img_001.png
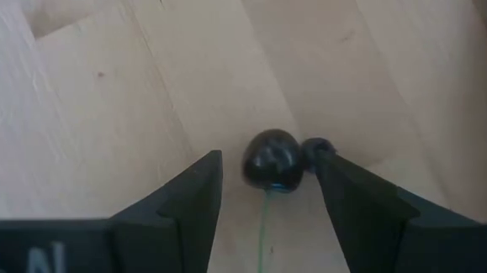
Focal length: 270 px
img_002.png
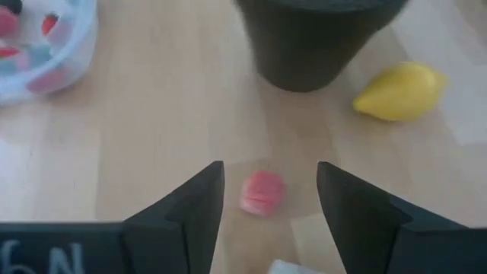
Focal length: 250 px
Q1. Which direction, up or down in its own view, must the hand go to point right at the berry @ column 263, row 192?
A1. down

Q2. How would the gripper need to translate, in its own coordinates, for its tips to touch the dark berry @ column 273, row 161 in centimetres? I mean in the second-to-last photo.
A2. 0.2 to the left, 0.7 up and 0.6 back

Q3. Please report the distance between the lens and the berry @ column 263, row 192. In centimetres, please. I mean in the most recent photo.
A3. 16.8

